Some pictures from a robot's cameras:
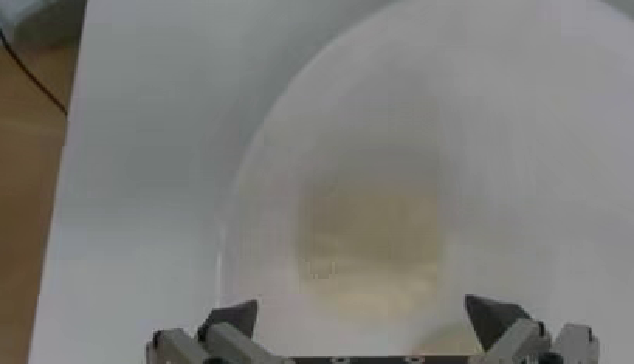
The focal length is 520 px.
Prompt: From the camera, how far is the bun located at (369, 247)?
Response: The bun located at (369, 247) sits 28.3 cm from the camera.

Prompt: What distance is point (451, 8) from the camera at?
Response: The photo places point (451, 8) at a depth of 27.8 cm.

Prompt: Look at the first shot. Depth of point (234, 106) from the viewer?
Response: Point (234, 106) is at a depth of 26.9 cm.

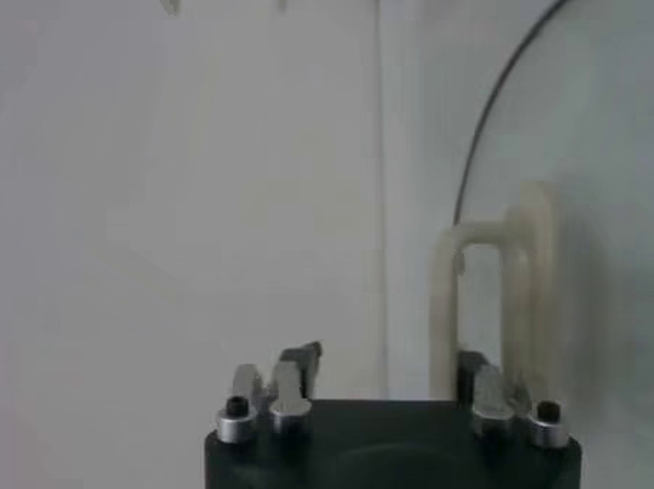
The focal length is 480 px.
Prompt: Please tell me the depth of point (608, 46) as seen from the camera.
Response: Along the camera's viewing axis, point (608, 46) is 20.2 cm out.

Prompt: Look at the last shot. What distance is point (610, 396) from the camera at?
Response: The camera is separated from point (610, 396) by 20.6 cm.

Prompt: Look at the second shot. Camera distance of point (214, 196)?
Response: The distance from the camera to point (214, 196) comes out to 51.5 cm.

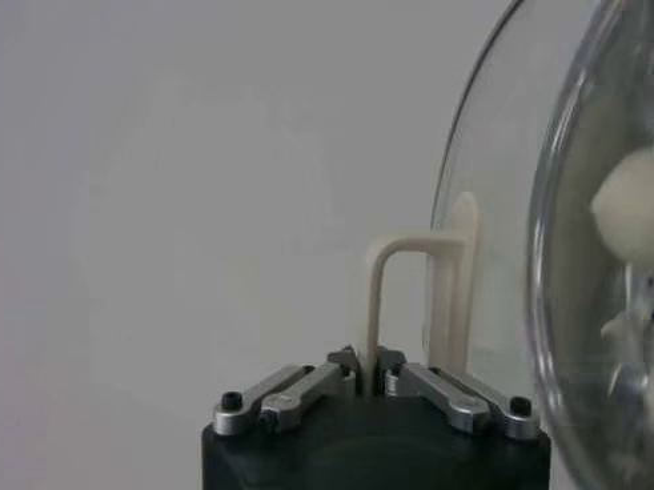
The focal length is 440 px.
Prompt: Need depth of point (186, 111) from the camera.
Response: Relative to the camera, point (186, 111) sits at a depth of 49.1 cm.

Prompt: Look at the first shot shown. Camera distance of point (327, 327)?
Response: As far as I can tell, point (327, 327) is 28.4 cm from the camera.

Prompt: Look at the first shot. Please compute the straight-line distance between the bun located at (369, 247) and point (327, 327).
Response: The segment joining the bun located at (369, 247) and point (327, 327) has a length of 5.0 cm.

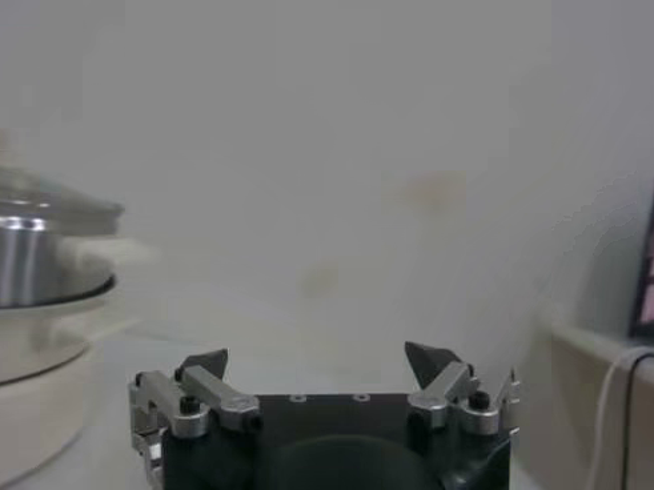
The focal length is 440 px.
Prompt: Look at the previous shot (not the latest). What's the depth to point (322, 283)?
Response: Along the camera's viewing axis, point (322, 283) is 49.7 cm out.

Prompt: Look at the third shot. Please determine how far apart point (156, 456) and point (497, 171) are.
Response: The real-world distance between point (156, 456) and point (497, 171) is approximately 51.7 cm.

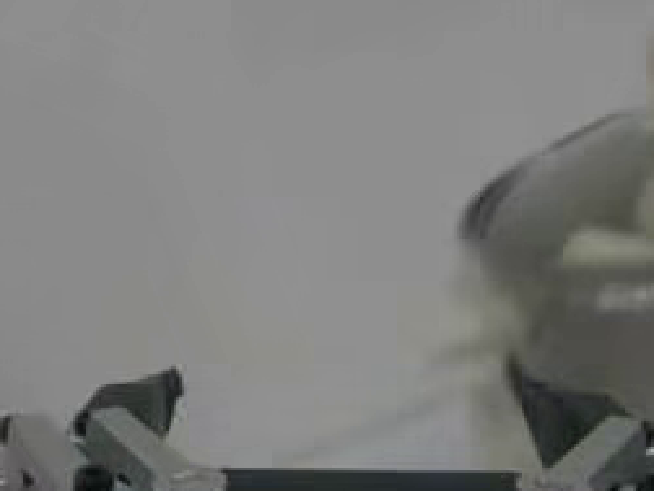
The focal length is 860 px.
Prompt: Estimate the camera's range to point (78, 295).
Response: From the lens, point (78, 295) is about 68.6 cm away.

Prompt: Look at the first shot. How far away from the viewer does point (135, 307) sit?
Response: Point (135, 307) appears at a camera distance of 27.0 cm.

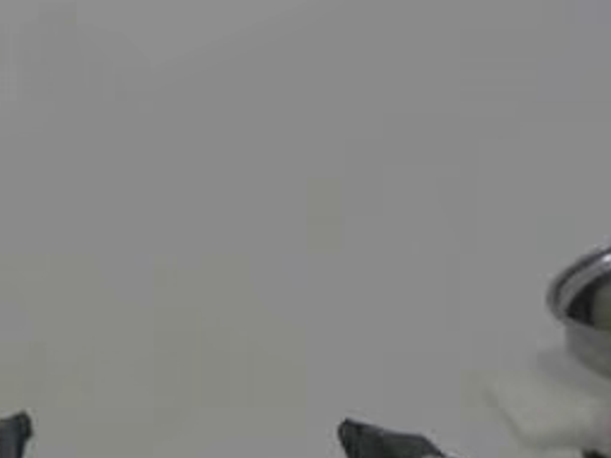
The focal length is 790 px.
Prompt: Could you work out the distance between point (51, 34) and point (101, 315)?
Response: The 3D distance between point (51, 34) and point (101, 315) comes to 23.2 cm.

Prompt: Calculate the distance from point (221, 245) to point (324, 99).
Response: The distance separating point (221, 245) and point (324, 99) is roughly 14.1 cm.

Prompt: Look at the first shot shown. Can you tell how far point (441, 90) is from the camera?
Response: The depth of point (441, 90) is 28.0 cm.

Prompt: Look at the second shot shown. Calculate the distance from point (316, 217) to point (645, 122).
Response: Point (316, 217) and point (645, 122) sit about 36.9 cm from each other.

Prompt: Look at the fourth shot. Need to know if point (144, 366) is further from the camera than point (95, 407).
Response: Yes.

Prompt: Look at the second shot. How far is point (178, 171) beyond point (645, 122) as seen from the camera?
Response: Compared with point (645, 122), point (178, 171) is farther from the lens by 32.9 cm.

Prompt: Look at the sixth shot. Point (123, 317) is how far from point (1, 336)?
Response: Between point (1, 336) and point (123, 317), the distance is 10.5 cm.

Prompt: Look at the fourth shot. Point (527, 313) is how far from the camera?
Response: From where the picture was taken, point (527, 313) is about 74.8 cm away.

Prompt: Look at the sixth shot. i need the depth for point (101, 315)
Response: In camera coordinates, point (101, 315) has a depth of 63.2 cm.

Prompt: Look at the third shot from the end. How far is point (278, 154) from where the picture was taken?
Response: The depth at point (278, 154) is 68.8 cm.

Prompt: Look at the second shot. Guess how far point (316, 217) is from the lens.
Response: Along the camera's viewing axis, point (316, 217) is 52.4 cm out.

